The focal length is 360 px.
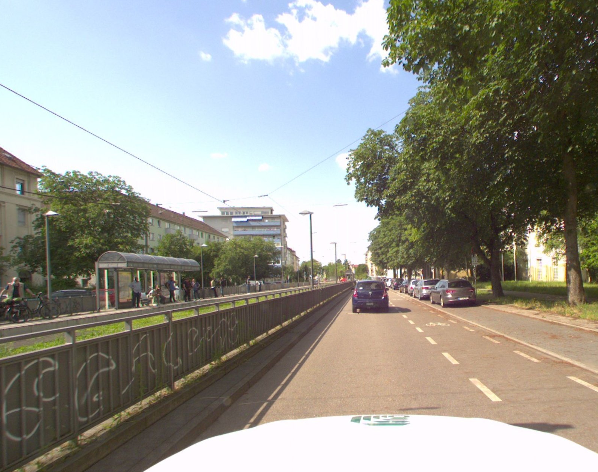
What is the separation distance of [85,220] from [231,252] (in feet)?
104

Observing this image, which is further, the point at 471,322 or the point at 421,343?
the point at 471,322

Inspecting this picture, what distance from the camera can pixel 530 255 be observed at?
159ft

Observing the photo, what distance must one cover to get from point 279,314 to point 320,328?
1.98 m

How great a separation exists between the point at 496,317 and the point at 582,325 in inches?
137

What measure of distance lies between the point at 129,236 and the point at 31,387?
38.0 metres

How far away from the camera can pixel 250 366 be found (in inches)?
243

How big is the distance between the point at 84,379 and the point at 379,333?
303 inches

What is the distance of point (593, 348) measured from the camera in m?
6.00

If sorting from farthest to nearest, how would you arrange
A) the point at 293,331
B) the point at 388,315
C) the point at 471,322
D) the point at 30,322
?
the point at 30,322 → the point at 388,315 → the point at 471,322 → the point at 293,331

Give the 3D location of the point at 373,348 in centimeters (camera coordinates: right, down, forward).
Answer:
(165, 244, 761)

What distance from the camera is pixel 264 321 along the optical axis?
8.45 meters

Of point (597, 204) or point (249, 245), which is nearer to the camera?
point (597, 204)

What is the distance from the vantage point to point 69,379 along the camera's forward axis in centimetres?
320

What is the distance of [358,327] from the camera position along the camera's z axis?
11.3 m

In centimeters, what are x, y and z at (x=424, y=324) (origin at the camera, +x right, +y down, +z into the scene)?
(417, 288, 1124)

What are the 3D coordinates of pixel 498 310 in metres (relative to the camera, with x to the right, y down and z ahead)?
(8.53, 3.08, 13.98)

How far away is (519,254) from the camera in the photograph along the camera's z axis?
164 ft

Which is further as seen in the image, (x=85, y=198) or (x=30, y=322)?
(x=85, y=198)

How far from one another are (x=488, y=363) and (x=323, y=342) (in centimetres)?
412

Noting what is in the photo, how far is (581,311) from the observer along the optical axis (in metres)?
10.5

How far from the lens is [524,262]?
5104cm

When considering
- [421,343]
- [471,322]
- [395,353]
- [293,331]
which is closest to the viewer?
[395,353]
